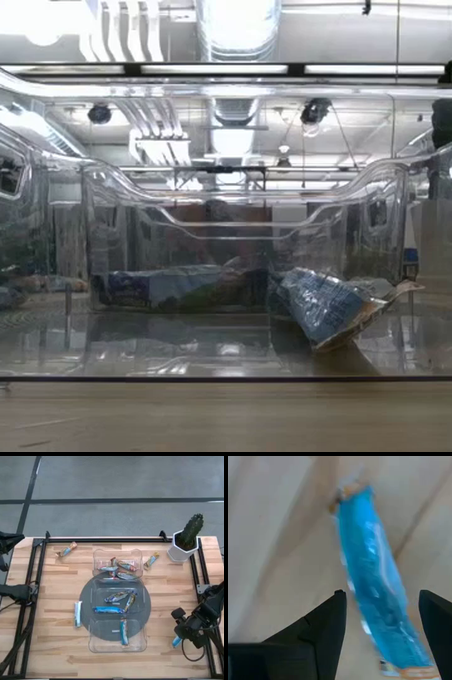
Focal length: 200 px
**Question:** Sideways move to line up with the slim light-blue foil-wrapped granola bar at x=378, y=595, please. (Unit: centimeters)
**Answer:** Around 0.4 centimetres to the left.

